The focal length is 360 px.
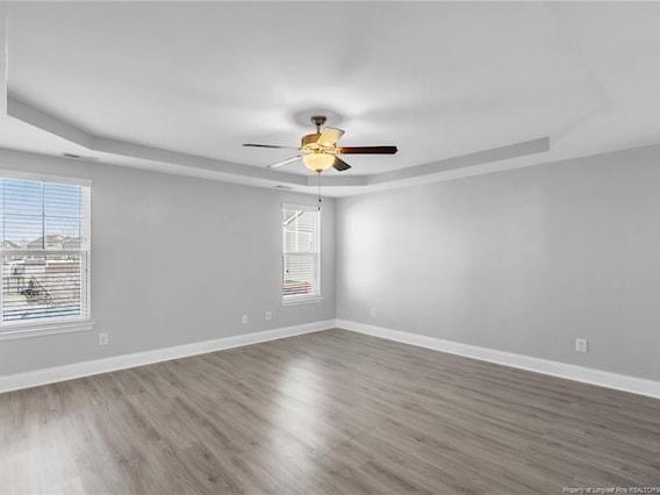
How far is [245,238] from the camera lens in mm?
5454

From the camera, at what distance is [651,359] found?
3.63 meters

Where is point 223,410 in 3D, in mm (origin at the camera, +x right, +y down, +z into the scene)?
(-930, 1424, 3131)

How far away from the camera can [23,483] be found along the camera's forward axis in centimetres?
209

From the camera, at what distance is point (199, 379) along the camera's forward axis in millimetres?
3905

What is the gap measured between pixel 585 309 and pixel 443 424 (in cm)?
227

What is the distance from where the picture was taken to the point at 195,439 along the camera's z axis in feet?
8.64

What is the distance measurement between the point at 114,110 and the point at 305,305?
418cm

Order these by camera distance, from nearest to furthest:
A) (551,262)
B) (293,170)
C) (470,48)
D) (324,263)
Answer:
1. (470,48)
2. (551,262)
3. (293,170)
4. (324,263)

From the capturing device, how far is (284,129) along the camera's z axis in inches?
137

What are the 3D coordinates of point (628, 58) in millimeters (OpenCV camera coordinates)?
(1580, -1002, 1995)

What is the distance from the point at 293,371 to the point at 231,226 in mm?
2291

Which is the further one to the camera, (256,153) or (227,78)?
(256,153)

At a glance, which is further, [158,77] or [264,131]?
[264,131]

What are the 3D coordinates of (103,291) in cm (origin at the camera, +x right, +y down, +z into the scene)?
(-264, 51, 413)

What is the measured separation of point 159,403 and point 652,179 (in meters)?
5.15

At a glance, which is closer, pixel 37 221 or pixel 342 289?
pixel 37 221

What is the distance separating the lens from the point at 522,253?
4526 mm

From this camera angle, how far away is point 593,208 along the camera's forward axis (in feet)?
13.1

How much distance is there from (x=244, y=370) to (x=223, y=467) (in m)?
1.97

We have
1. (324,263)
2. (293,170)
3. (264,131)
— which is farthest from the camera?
(324,263)

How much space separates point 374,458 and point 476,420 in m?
1.08

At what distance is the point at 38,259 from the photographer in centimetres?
368
